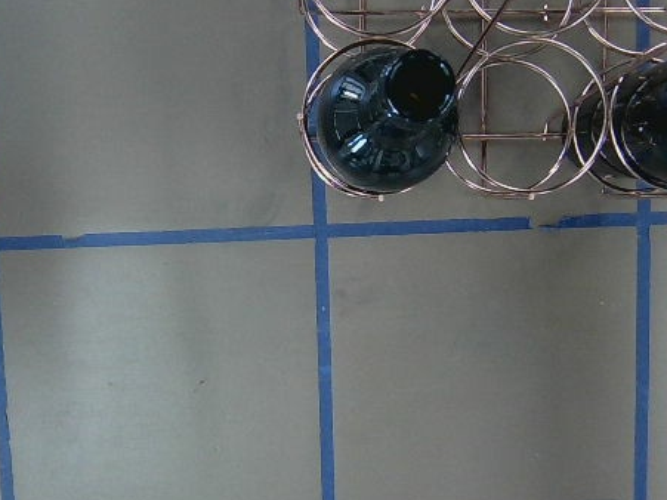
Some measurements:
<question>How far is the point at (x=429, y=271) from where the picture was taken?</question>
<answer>~50.6 cm</answer>
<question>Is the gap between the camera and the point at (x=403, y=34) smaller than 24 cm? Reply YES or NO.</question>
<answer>NO</answer>
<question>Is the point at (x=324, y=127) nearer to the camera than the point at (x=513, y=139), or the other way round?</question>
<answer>the point at (x=324, y=127)</answer>
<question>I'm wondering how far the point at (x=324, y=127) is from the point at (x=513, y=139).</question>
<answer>~20.8 cm</answer>
